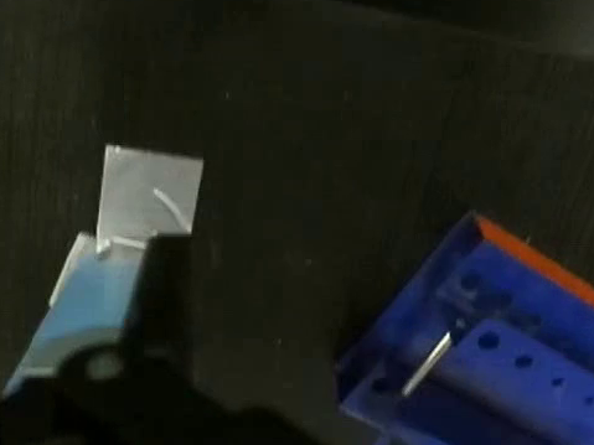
Determine whether the spot at column 294, row 36 is positioned at a distance of less than 19 centimeters from the camera. Write 1 for yes and 0 for no. 0
What depth would a depth sensor at the camera report for the spot at column 67, row 160? Measure in centimeters. Digits only. 44.1
Which of these is closer to the viewer: the spot at column 367, row 348 or the spot at column 397, row 55? spot at column 397, row 55
What distance separates the spot at column 525, row 301 from the camera? Measure in centimeters. Digits only. 46.2
